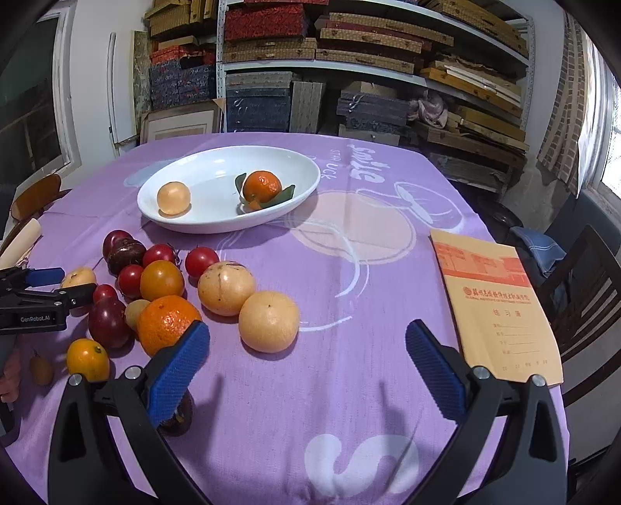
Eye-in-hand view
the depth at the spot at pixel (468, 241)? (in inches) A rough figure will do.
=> It's roughly 10 in from the lens.
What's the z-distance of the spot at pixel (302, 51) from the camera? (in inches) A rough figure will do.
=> 36 in or so.
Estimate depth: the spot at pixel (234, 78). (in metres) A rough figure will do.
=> Close to 1.08 m.
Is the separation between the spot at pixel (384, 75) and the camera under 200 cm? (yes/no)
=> Yes
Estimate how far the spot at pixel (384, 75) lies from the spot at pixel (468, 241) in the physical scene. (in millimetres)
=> Just about 1193 mm.
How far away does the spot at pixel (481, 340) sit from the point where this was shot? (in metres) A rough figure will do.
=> The spot at pixel (481, 340) sits about 0.16 m away.
